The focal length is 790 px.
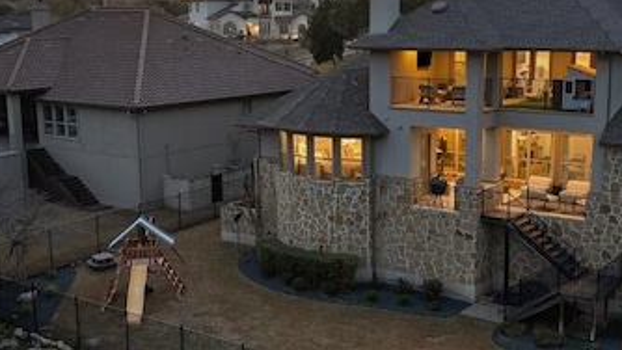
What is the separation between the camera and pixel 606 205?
1954 cm

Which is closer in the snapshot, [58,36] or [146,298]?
[146,298]

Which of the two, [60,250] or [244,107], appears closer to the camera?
[60,250]

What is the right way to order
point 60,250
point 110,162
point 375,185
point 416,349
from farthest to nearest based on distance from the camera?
point 110,162 > point 60,250 > point 375,185 > point 416,349

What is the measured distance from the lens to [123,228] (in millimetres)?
29877

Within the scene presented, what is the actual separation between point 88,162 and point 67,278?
33.0 ft

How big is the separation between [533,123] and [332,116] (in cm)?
564

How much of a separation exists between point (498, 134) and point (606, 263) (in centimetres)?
460

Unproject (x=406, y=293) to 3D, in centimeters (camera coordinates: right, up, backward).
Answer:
(272, -334, -2210)

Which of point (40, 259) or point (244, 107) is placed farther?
point (244, 107)

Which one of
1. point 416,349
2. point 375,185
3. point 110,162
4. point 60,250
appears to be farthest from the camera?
point 110,162

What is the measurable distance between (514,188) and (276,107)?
8.16m

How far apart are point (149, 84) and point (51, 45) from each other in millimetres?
7546

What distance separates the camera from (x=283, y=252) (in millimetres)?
23463

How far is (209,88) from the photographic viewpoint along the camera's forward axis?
34569 millimetres

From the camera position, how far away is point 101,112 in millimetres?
32869

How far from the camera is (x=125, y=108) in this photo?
103 feet

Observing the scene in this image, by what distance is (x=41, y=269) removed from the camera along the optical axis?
25.4 meters

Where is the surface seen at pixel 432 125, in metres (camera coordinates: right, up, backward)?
(3.36, 1.36, -21.50)

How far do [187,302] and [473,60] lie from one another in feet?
33.8

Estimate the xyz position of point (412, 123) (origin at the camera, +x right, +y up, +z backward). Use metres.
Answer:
(2.83, 1.42, -21.79)

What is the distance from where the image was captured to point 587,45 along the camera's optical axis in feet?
62.5

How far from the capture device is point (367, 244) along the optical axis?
22834mm
